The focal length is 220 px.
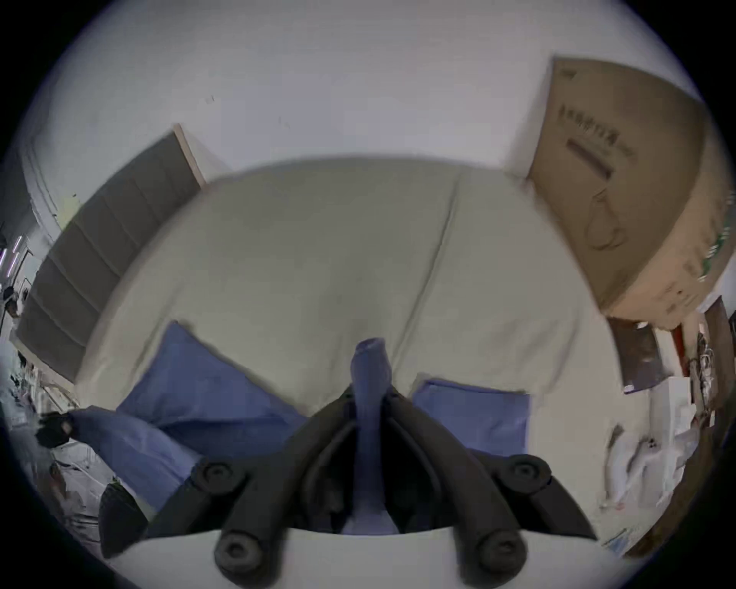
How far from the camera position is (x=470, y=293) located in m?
0.32

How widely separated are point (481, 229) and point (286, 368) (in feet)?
1.45

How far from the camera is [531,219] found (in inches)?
16.74

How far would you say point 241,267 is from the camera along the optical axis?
39.3cm

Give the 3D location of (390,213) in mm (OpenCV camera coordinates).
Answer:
(49, -177, 449)

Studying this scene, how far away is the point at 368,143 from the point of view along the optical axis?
0.66 m

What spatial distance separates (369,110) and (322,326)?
0.71 m

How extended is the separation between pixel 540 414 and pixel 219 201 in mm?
1023

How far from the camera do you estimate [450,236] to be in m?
0.39

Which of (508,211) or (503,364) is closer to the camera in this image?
(503,364)

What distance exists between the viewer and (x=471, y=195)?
487 mm

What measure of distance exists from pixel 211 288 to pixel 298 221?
0.24m

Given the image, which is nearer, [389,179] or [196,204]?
[389,179]

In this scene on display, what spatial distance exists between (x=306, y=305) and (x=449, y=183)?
0.50 metres

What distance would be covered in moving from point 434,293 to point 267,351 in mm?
261

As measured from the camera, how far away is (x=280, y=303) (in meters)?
0.33

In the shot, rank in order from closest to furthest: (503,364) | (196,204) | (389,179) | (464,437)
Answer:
(464,437) → (503,364) → (389,179) → (196,204)

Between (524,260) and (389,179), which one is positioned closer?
(524,260)

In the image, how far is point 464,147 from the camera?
1.950 ft

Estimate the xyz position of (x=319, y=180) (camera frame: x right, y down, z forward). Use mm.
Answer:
(-145, -343, 588)

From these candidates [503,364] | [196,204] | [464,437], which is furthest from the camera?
[196,204]

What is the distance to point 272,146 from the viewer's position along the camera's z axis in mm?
702

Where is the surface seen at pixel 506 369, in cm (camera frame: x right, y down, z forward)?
(18.6, 9.9, 24.2)
